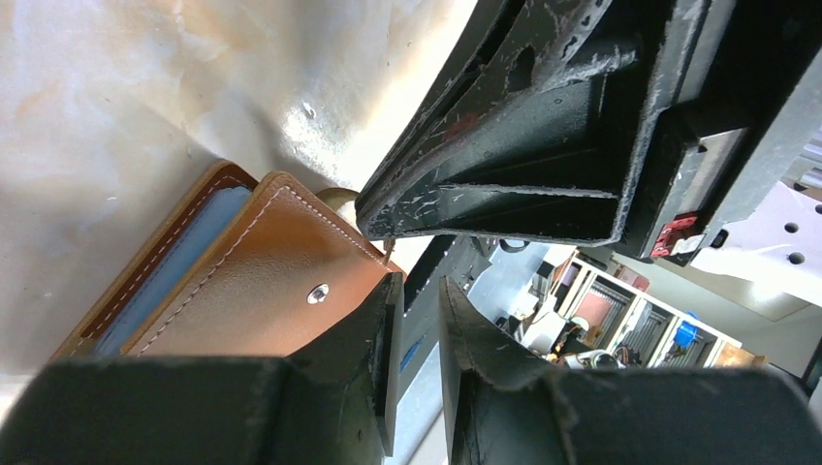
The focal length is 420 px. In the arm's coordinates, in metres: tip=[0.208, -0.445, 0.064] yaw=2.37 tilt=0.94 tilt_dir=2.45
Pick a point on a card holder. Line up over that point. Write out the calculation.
Card holder: pixel (261, 281)
Where the gripper would land: (319, 228)
Gap right in the image ≈ -0.039 m
Gap up in the image ≈ 0.023 m (measured parallel to the ground, though from here the point appears below the landing spot)
Image right, in the arm's axes = (cos(yaw), sin(yaw)) = (cos(2.37), sin(2.37)) = (-0.717, 0.697)
Image up, in the arm's axes = (-sin(yaw), cos(yaw)) = (-0.697, -0.717)
Move = gap right × image right + gap up × image up = -0.039 × (-0.717, 0.697) + 0.023 × (-0.697, -0.717) = (0.012, -0.044) m
New position = tip + move = (0.208, -0.445) + (0.012, -0.044) = (0.220, -0.489) m
Distance to move = √(0.012² + (-0.044)²) = 0.046 m
Lined up already (within 0.02 m)? 0.046 ≥ 0.02, so no
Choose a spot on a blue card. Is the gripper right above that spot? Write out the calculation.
Blue card: pixel (165, 281)
Where the gripper would land: (319, 228)
Gap right in the image ≈ -0.058 m
Gap up in the image ≈ 0.032 m (measured parallel to the ground, though from here the point appears below the landing spot)
Image right, in the arm's axes = (cos(yaw), sin(yaw)) = (cos(2.37), sin(2.37)) = (-0.717, 0.697)
Image up, in the arm's axes = (-sin(yaw), cos(yaw)) = (-0.697, -0.717)
Move = gap right × image right + gap up × image up = -0.058 × (-0.717, 0.697) + 0.032 × (-0.697, -0.717) = (0.019, -0.063) m
New position = tip + move = (0.208, -0.445) + (0.019, -0.063) = (0.227, -0.508) m
Distance to move = √(0.019² + (-0.063)²) = 0.066 m
Lined up (within 0.02 m)? 0.066 ≥ 0.02, so no
